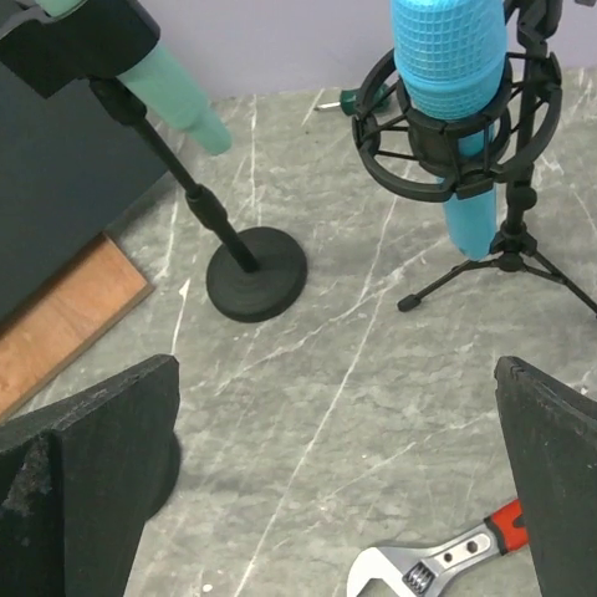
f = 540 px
To group a napkin with the mint-green microphone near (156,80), which side of the photo, right or left, should it be placed on?
Options: left | right
-> left
Measuring sideways from the mint-green microphone, which edge of the frame, left or right, could a ruler reach in the shortest distance?
Options: left | right
-> left
